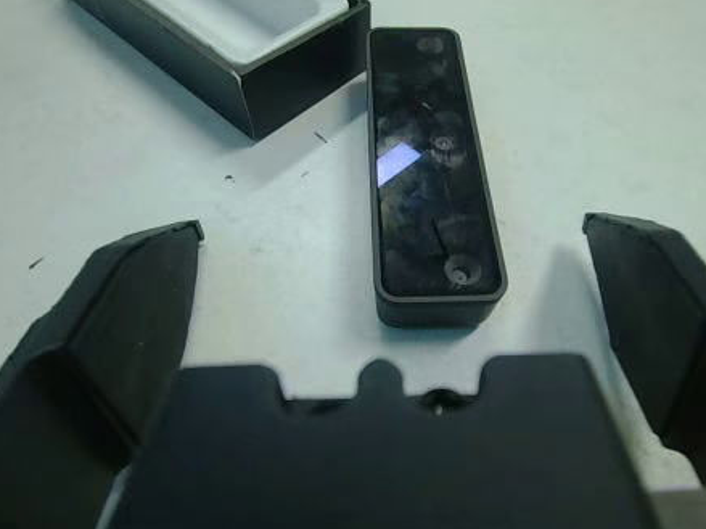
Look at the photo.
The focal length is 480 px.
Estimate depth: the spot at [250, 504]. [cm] About 5 cm.
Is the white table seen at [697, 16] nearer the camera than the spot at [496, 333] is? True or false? False.
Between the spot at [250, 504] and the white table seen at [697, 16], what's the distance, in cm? About 22 cm.
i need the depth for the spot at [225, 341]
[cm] About 11 cm.
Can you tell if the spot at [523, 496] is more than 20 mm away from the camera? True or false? True.
